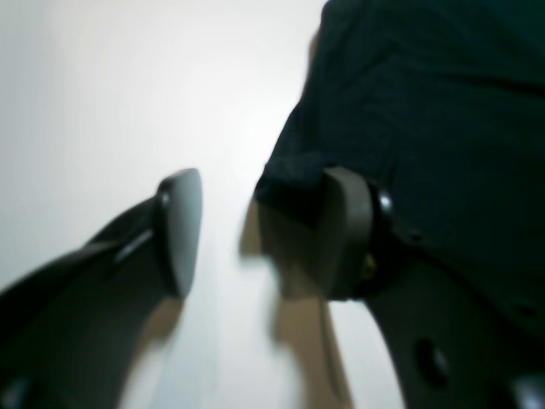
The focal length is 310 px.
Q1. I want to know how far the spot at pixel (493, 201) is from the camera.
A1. 14.4 cm.

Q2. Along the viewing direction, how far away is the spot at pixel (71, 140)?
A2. 15.3 cm.

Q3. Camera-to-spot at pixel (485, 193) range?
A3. That's 14.6 cm.

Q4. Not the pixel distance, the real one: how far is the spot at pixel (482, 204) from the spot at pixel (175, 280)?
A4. It's about 13.7 cm.

